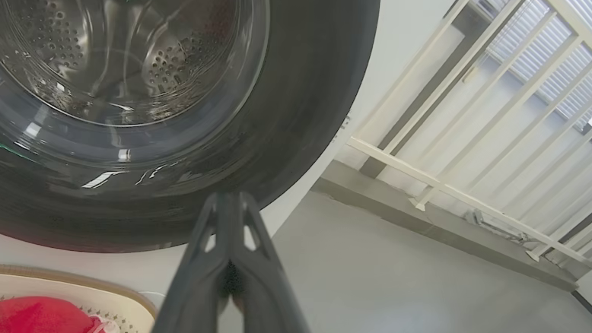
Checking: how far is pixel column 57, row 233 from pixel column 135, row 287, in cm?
About 13.4 cm.
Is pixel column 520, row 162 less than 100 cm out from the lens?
No.
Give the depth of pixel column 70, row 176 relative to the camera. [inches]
About 14.8 in.
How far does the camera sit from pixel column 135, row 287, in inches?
About 18.2 in.
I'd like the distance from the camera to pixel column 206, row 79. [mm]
About 383 mm.
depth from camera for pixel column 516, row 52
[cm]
About 156.8 cm.
